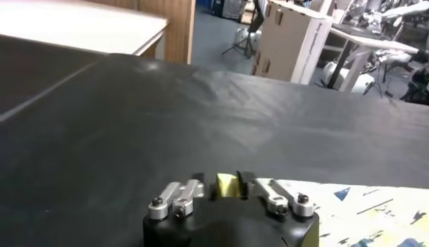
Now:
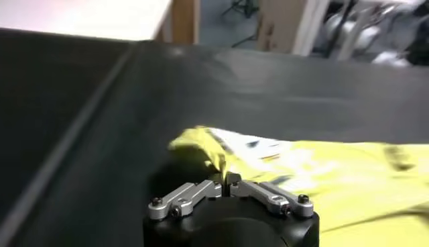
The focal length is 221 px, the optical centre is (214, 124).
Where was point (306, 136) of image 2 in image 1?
[296, 176]
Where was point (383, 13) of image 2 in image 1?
[377, 62]
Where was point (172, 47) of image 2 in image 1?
[147, 61]
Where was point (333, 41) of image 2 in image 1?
[330, 85]
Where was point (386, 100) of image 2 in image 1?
[397, 138]
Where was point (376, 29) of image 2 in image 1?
[370, 78]
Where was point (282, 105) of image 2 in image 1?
[267, 133]
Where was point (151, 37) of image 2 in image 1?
[133, 53]
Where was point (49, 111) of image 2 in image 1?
out of view
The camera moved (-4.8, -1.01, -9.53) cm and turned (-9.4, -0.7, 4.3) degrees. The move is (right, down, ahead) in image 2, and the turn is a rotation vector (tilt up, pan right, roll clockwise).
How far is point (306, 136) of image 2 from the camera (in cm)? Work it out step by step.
Match in image 1: (296, 176)
Lens distortion: small
Corrected for the turn = (296, 176) rotated by (9.4, 0.7, -4.3) degrees = (299, 133)
Disparity in x = 299 - 306 = -7 px, too small to triangulate
Depth ≈ 37.0 cm
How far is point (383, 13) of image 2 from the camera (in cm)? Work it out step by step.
Match in image 1: (377, 62)
Lens distortion: small
Corrected for the turn = (377, 62) rotated by (9.4, 0.7, -4.3) degrees = (386, 6)
Disparity in y = 6 - 13 = -7 px, too small to triangulate
Depth ≈ 183.8 cm
